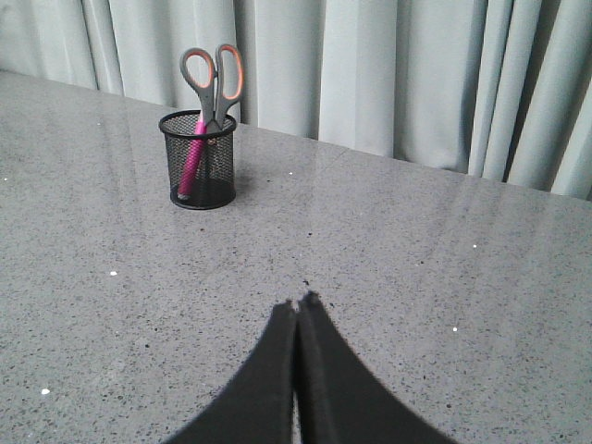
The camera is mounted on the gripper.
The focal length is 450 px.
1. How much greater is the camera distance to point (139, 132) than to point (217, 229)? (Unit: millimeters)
238 millimetres
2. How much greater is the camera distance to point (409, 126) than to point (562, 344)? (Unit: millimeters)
331 millimetres
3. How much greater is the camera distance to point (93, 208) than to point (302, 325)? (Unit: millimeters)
439 millimetres
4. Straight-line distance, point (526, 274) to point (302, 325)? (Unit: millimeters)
435 millimetres
